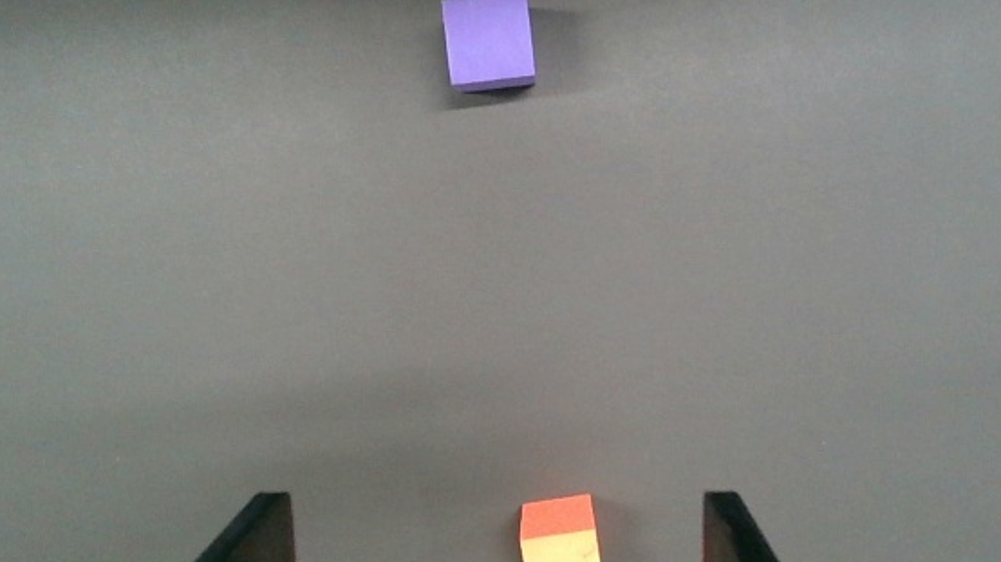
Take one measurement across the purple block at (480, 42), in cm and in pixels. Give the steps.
Real span ≈ 6.0 cm
Edges: (448, 46), (530, 37)
Span in pixels = √((530 - 448)² + (46 - 37)²) = 82 px
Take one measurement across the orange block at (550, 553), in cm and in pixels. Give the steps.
Real span ≈ 6.1 cm
Edges: (522, 558), (597, 546)
Span in pixels = √((597 - 522)² + (558 - 546)²) = 76 px
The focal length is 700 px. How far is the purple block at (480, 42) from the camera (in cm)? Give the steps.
Depth = focal length · real span / span in pixels = 700 · 6.0 / 82 = 51.2 cm
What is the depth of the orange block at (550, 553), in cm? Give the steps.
Depth = focal length · real span / span in pixels = 700 · 6.1 / 76 = 56.2 cm
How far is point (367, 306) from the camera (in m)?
0.590
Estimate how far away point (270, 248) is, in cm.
58.4
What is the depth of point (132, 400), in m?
0.607
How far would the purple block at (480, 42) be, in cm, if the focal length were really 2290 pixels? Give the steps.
Depth = focal length · real span / span in pixels = 2290 · 6.0 / 82 = 167.6 cm
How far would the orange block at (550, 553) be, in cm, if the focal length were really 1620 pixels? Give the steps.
Depth = focal length · real span / span in pixels = 1620 · 6.1 / 76 = 130.0 cm
